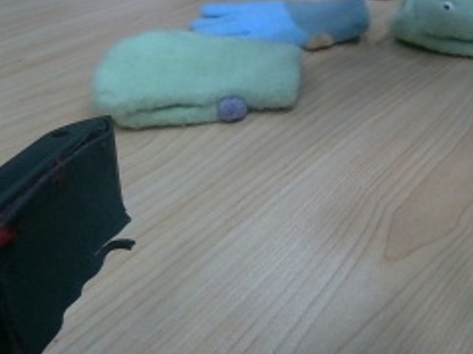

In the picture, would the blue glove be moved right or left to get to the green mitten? left
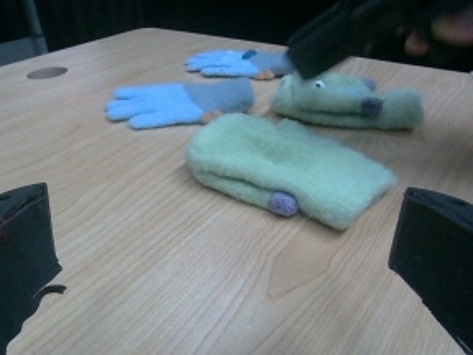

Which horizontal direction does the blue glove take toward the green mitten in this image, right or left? right
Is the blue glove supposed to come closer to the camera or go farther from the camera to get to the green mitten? closer
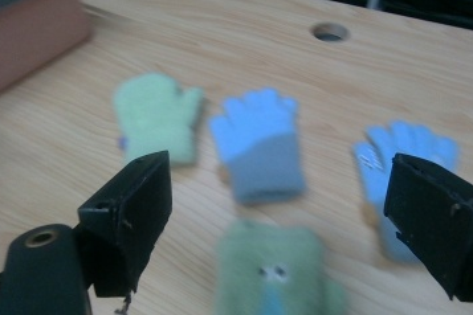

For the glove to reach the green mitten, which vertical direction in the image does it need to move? down
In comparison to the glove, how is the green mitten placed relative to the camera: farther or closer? closer
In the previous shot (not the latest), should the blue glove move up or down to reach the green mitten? down
